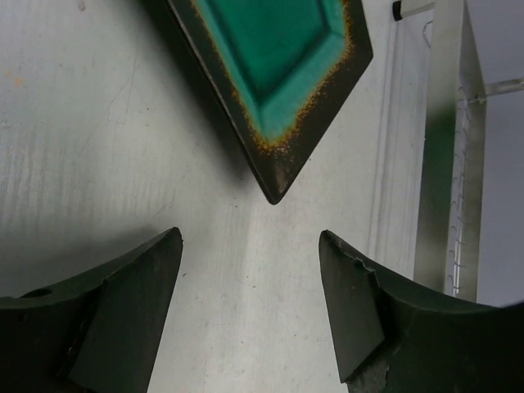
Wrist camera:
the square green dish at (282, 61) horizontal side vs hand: right
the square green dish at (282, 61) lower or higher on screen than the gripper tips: higher
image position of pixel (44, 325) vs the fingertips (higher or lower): lower
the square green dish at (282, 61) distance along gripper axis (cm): 12.1
